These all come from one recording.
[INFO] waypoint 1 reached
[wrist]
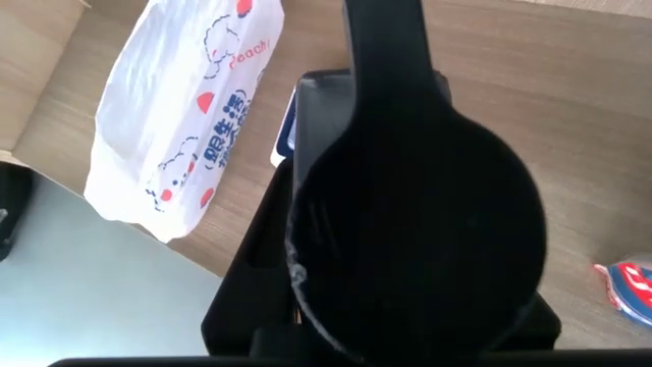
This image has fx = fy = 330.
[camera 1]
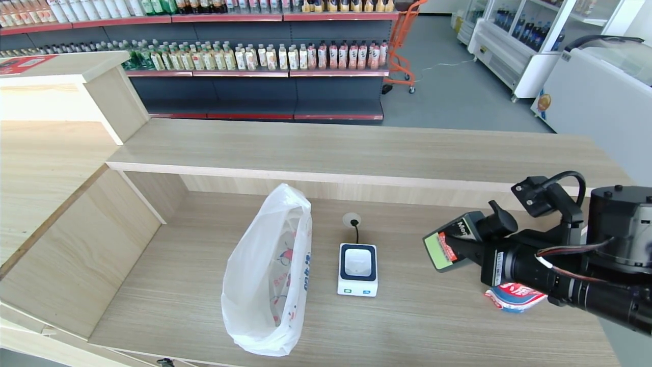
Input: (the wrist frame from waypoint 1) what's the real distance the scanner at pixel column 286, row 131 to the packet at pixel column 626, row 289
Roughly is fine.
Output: roughly 38 centimetres
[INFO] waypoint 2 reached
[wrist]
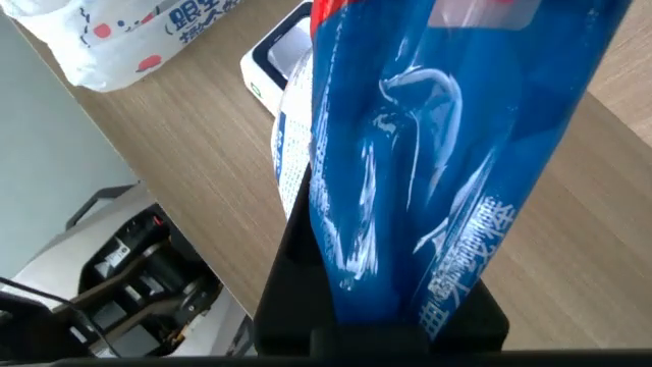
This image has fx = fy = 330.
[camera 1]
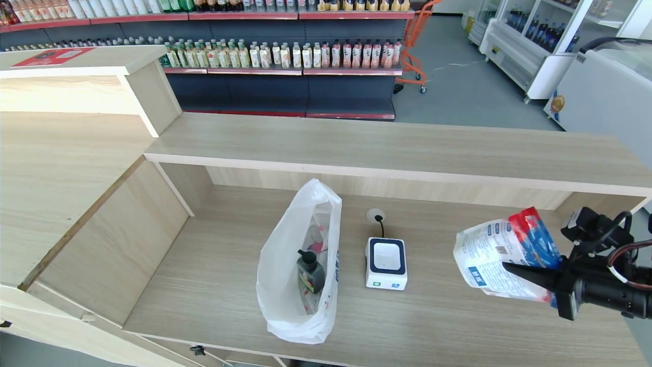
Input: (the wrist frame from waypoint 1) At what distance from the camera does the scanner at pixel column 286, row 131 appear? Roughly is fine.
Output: roughly 40 centimetres
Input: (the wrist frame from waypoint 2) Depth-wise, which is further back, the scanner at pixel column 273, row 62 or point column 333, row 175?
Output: the scanner at pixel column 273, row 62
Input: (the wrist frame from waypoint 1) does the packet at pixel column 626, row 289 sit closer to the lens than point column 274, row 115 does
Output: yes
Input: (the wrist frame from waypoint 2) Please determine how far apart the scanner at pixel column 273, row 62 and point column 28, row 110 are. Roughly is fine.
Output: roughly 123 centimetres
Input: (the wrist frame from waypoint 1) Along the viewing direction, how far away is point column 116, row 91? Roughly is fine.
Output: roughly 46 centimetres
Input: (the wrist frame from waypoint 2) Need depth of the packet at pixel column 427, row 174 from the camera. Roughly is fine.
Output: roughly 6 centimetres
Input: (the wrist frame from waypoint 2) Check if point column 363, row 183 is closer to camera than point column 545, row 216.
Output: yes
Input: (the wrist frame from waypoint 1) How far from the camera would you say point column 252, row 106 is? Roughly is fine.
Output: roughly 50 centimetres
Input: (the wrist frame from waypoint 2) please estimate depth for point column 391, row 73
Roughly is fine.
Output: roughly 6 centimetres
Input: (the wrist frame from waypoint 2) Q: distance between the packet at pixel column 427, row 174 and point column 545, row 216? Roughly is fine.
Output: roughly 39 centimetres
